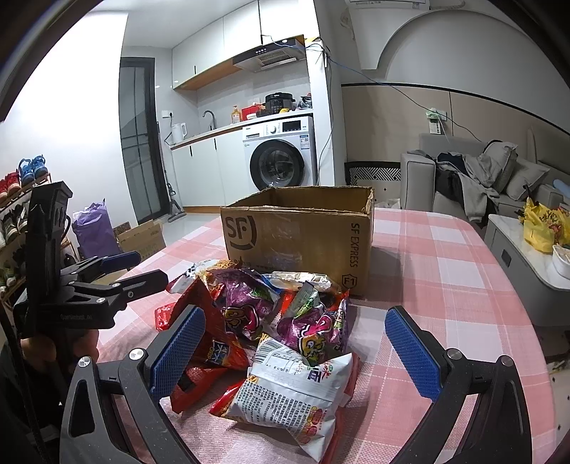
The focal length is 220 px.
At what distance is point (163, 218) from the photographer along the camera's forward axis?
2635 mm

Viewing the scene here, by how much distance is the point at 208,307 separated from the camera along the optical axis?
188mm

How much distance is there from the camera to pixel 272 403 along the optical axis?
0.407ft

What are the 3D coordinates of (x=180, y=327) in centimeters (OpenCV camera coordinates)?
(-5.0, 3.6, 8.2)

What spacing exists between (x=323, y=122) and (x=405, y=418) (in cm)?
194.8

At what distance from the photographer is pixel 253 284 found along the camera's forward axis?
0.234m

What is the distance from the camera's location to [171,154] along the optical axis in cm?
254.2

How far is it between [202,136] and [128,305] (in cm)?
255.1

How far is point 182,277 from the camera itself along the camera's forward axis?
302 mm

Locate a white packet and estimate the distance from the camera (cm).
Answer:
[292, 389], 12.7 cm

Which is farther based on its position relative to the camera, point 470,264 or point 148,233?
point 148,233

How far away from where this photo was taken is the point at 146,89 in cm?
186.7

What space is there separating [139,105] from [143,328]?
318.0 cm

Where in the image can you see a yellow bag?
(542,225)

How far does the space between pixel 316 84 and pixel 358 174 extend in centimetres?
110.7

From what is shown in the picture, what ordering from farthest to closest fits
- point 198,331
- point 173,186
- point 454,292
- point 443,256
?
point 173,186 → point 443,256 → point 454,292 → point 198,331

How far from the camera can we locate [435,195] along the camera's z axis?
126.6cm

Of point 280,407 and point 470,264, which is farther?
point 470,264

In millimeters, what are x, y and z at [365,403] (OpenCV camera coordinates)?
(66, 146, 158)
